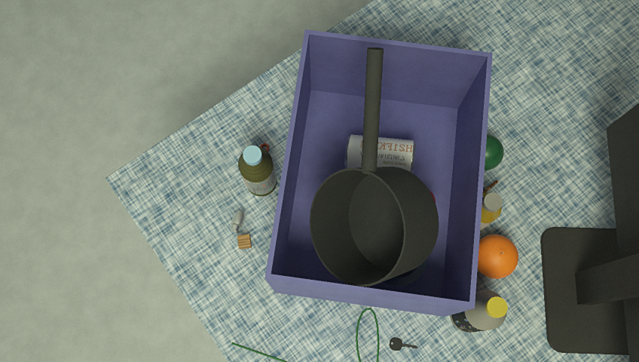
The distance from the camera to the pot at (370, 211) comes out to 97.0 cm.
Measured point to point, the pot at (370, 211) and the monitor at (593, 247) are 43.7 cm apart.
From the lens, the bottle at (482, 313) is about 92.3 cm away.
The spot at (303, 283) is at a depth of 87.8 cm.
